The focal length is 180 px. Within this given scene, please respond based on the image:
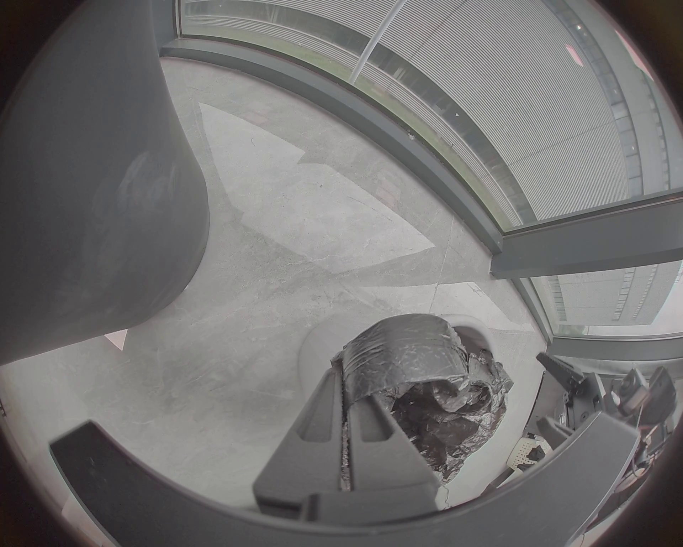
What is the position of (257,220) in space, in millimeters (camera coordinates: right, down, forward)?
(-145, -94, 297)

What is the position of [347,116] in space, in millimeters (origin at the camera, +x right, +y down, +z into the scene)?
(14, -374, 351)

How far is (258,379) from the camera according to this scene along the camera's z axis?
0.28 metres

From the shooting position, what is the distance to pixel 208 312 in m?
0.26

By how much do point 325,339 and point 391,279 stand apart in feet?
0.61

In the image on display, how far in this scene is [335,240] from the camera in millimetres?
348

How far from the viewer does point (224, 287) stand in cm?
27.3

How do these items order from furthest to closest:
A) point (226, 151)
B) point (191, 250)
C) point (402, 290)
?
point (402, 290)
point (226, 151)
point (191, 250)

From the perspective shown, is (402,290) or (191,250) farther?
(402,290)

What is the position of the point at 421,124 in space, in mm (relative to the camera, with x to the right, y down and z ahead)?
(211, -396, 377)

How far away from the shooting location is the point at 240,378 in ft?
0.88

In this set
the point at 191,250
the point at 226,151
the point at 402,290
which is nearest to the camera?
the point at 191,250

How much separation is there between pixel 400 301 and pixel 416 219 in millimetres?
202

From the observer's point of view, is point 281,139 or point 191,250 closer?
point 191,250

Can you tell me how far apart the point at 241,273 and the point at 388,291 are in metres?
0.29

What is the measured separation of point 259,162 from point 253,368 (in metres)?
0.37

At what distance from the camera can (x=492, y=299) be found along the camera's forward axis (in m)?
0.55

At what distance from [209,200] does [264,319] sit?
0.760 feet

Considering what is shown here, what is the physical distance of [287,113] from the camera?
1.027ft

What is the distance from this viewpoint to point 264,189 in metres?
0.30

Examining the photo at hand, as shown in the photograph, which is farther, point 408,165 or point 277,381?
point 408,165

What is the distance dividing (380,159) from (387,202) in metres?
0.11

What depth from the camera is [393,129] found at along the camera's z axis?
36.0 centimetres
